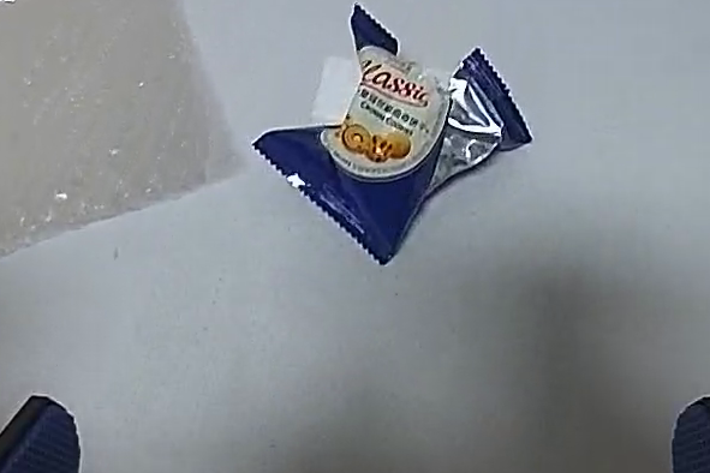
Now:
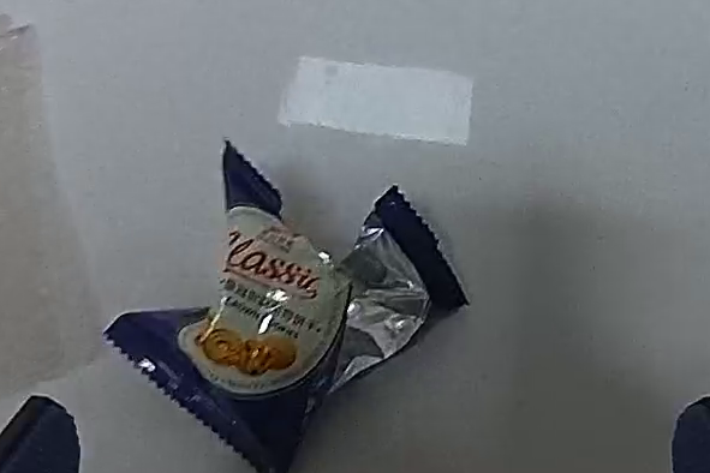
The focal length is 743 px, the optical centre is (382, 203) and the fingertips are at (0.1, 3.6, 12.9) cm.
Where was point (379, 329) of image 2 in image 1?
[463, 149]
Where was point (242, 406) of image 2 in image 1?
[365, 189]
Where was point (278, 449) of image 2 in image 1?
[388, 230]
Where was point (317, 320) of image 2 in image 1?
[426, 123]
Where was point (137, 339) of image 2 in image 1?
[279, 147]
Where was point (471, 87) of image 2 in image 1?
[531, 4]
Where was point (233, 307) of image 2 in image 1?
[366, 110]
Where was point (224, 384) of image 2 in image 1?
[354, 170]
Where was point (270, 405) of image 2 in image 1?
[388, 188]
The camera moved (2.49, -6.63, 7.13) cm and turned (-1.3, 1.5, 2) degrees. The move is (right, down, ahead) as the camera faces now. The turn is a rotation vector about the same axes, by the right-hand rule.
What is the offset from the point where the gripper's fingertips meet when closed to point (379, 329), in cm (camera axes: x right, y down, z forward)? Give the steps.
In image 1: (463, 149)
Lens distortion: small
With the camera's turn undone = (463, 149) rotated by (1.3, -1.5, -2) degrees = (441, 130)
Shift in y = 130 - 329 = -199 px
Pixels from centre = 130 - 203 = -73 px
Depth = (focal length * move down - pixels from centre * move ahead) / shift = (743 * (-6.63) - (-73) * 7.13) / (-199) = (-4926.09 - (-520.49)) / (-199) = -4405.6 / (-199) = 22.1 cm
Right of the camera = (x - centre x) * depth / focal length = (379 - 382) * 22.1 / 743 = -0.1 cm
Down from the camera = (y - centre y) * depth / focal length = (329 - 203) * 22.1 / 743 = 3.7 cm
Offset = (right, down, depth) - fingertips = (-0.1, 3.7, 22.1) - (0.1, 3.6, 12.9) = (-0.2, 0.1, 9.2) cm
Between the fingers? no
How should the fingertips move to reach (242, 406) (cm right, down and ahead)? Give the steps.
In image 1: (365, 189)
Lens distortion: small
With the camera's turn undone = (365, 189) rotated by (1.3, -1.5, -2) degrees = (345, 173)
Shift in y = 173 - 406 = -233 px
Pixels from centre = 173 - 203 = -30 px
Depth = (focal length * move down - pixels from centre * move ahead) / shift = (743 * (-6.63) - (-30) * 7.13) / (-233) = (-4926.09 - (-213.9)) / (-233) = -4712.19 / (-233) = 20.2 cm
Right of the camera ≈ -4.0 cm
Down from the camera ≈ 5.8 cm
Offset = (right, down, depth) - fingertips = (-4.0, 5.8, 20.2) - (0.1, 3.6, 12.9) = (-4.1, 2.2, 7.3) cm
Between the fingers? no
